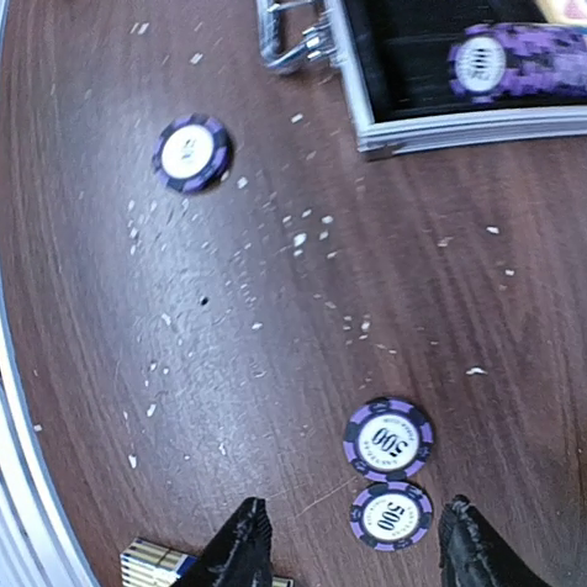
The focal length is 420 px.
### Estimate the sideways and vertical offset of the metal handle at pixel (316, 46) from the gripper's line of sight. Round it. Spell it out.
left by one inch; up by five inches

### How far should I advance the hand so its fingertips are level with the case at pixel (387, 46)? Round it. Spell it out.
six inches

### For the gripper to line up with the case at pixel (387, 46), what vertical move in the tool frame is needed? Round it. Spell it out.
up by five inches

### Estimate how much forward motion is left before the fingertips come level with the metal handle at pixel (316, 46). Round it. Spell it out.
five inches

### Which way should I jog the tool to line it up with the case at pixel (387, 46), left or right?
right

